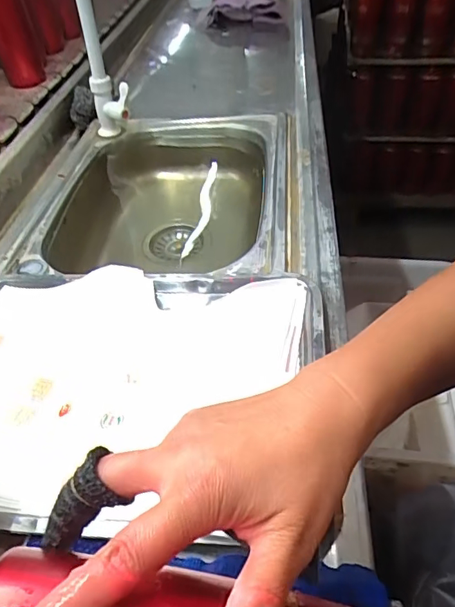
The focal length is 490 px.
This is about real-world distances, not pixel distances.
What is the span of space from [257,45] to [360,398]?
1328mm

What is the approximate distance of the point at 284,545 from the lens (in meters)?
0.20

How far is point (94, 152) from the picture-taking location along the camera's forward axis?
88.2 centimetres

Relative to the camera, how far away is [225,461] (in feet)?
0.69

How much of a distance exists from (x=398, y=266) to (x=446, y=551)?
3.275 ft

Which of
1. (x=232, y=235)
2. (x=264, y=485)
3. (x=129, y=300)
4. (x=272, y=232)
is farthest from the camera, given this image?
(x=232, y=235)

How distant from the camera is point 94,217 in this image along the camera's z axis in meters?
0.82

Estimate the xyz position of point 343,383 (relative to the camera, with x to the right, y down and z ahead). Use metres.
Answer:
(0.059, 0.041, 0.247)

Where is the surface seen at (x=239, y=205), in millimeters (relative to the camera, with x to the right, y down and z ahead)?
(18, -148, 755)

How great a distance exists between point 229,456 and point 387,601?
0.454 ft

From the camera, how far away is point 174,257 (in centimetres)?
73.8

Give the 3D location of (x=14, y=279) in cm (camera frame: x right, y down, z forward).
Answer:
(-24.5, -2.6, 56.2)

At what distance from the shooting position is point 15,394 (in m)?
0.43

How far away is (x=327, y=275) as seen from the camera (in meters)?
0.53

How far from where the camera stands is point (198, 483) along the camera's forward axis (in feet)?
0.67

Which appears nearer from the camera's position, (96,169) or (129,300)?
(129,300)

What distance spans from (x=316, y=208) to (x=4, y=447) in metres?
0.46

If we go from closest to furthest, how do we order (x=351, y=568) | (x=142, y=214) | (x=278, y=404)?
(x=278, y=404)
(x=351, y=568)
(x=142, y=214)

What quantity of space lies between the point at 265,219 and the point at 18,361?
13.42 inches

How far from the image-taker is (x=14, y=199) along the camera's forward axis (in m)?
0.78

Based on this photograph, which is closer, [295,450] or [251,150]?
[295,450]

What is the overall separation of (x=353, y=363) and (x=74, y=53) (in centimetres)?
124.5
